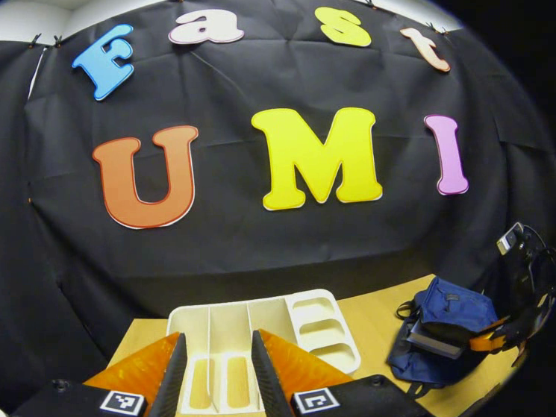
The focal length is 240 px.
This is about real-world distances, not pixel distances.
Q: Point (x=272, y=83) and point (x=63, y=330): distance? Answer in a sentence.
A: I'd say 104.4cm.
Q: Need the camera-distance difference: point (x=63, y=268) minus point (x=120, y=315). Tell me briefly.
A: Roughly -7.4cm.
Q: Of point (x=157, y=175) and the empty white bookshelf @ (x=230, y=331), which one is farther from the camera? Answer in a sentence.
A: That's point (x=157, y=175).
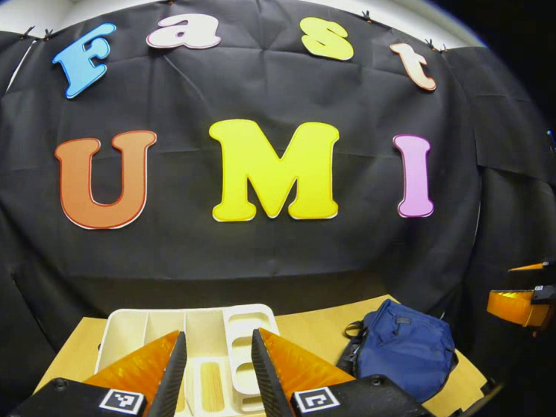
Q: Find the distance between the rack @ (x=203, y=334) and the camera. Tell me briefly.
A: About 40.5cm from the camera.
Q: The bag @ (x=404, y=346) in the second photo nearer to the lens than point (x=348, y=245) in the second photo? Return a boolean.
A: true
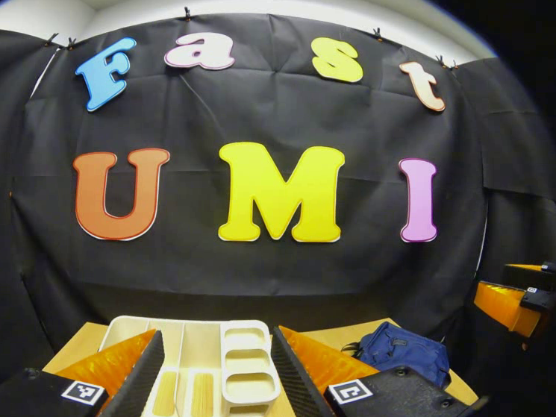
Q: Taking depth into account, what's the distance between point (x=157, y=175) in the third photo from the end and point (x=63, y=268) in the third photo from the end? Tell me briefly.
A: Looks like 45.5cm.
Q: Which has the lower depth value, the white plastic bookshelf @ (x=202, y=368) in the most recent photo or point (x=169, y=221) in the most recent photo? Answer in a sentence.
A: The white plastic bookshelf @ (x=202, y=368) in the most recent photo is closer.
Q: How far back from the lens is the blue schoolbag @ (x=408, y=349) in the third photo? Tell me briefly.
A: Maybe 40.9cm.
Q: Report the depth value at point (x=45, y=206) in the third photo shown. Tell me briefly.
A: Maybe 44.4cm.
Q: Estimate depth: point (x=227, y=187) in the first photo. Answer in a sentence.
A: The depth is 55.3cm.
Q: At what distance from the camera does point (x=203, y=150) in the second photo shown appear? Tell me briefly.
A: Maybe 53.5cm.
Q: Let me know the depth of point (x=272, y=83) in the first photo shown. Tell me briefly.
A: Roughly 53.5cm from the viewpoint.
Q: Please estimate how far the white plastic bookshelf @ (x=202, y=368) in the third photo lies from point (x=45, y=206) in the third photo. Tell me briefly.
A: Estimated: 67.5cm.
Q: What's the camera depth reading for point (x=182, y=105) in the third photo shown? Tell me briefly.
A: Depth: 56.2cm.
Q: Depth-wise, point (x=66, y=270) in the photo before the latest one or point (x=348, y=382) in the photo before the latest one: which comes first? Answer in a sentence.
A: I'd say point (x=348, y=382) in the photo before the latest one.
